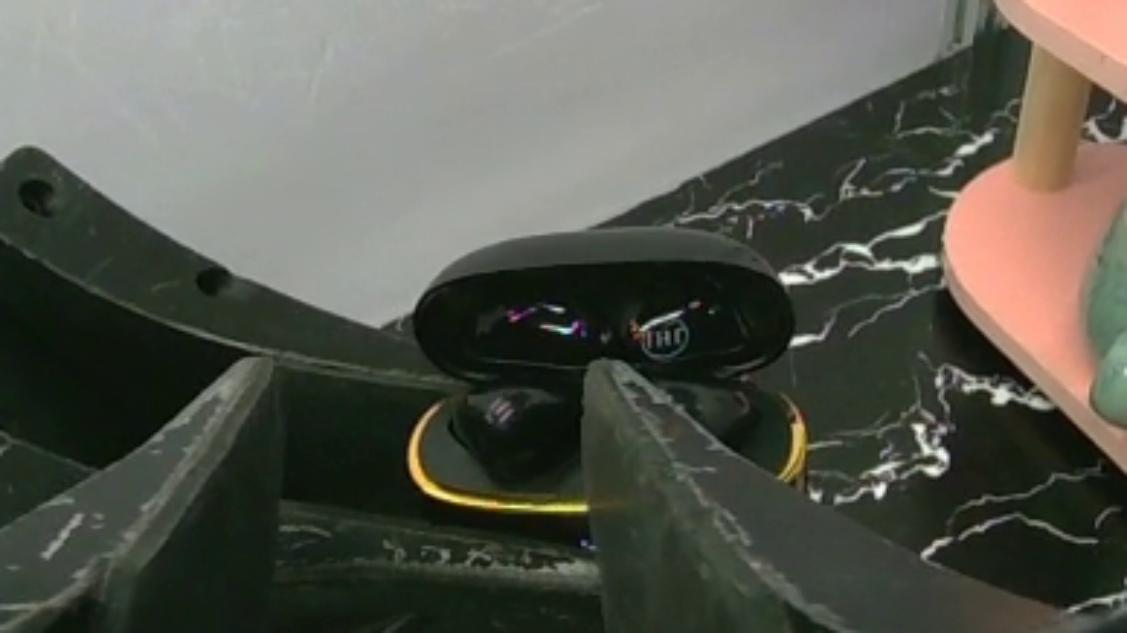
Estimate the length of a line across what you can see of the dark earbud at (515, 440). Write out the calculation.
Actual size ≈ 1.3 cm
Edge pixels: (515, 387), (515, 480)
Size in pixels = 480 - 387 = 93 px
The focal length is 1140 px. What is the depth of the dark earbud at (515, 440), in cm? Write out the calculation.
Distance = focal length × actual size / size in pixels = 1140 × 1.3 / 93 = 15.9 cm
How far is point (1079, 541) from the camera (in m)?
0.488
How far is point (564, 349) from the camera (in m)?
0.160
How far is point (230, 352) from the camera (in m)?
0.179
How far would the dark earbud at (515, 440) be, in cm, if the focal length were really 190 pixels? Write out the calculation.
Distance = focal length × actual size / size in pixels = 190 × 1.3 / 93 = 2.7 cm
